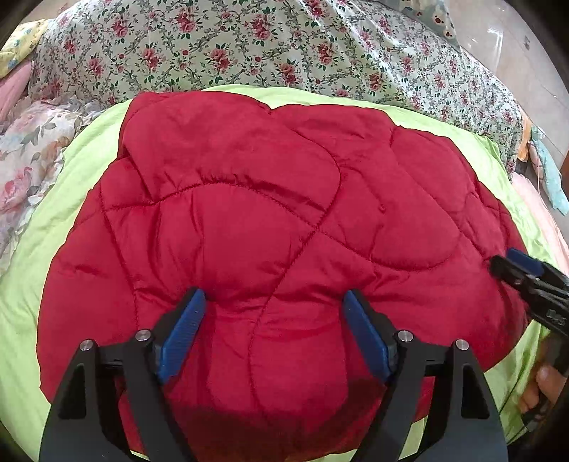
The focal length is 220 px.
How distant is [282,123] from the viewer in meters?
0.180

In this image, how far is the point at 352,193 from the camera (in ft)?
0.410

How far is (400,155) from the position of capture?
0.537 ft

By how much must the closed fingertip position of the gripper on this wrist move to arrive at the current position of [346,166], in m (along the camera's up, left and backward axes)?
(0.082, -0.051, -0.014)

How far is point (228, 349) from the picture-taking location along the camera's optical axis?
9.2 centimetres

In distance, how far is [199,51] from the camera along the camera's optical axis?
299mm

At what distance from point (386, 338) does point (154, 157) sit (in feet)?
0.520

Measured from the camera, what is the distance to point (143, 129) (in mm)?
127

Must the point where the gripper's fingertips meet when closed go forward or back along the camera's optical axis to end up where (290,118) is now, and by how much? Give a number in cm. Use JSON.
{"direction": "forward", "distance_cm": 5.6}

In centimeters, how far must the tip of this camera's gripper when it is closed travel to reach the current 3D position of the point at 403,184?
11.7

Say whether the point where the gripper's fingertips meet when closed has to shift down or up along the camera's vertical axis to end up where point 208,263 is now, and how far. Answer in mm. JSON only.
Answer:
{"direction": "up", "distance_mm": 20}

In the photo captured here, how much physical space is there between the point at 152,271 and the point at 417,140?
26.0 cm

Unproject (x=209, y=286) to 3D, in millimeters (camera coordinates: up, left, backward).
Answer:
(-27, 33, -104)

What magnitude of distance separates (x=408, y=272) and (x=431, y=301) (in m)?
0.023

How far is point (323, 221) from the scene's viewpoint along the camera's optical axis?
0.371 ft

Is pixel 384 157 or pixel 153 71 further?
pixel 153 71

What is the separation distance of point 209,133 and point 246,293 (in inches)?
4.16

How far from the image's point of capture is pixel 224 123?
0.139 metres

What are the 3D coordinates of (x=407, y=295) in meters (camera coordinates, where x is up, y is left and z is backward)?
(-0.034, -0.070, -0.098)

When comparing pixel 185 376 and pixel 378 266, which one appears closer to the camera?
pixel 185 376

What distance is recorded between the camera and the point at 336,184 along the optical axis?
5.03 inches

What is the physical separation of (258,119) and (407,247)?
14.0cm

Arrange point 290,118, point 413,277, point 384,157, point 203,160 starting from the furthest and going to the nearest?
1. point 290,118
2. point 384,157
3. point 203,160
4. point 413,277

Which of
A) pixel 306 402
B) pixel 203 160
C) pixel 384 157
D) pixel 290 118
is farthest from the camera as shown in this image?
pixel 290 118

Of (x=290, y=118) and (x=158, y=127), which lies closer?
(x=158, y=127)

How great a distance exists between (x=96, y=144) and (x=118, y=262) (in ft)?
1.128

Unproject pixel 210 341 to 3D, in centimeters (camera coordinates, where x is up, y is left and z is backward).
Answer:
(-5.3, 3.1, -9.4)
